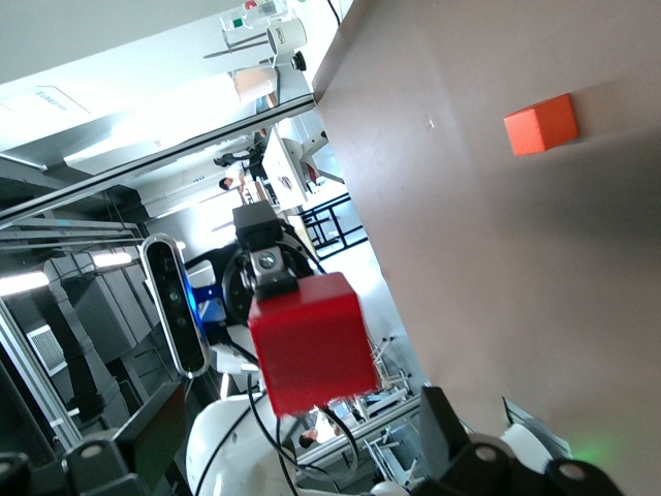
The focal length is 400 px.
finger alignment to the red block seen at (544, 124) (cm) ... right 23.9, up 16.2
depth at the red block seen at (544, 124) (cm) ... 42.3
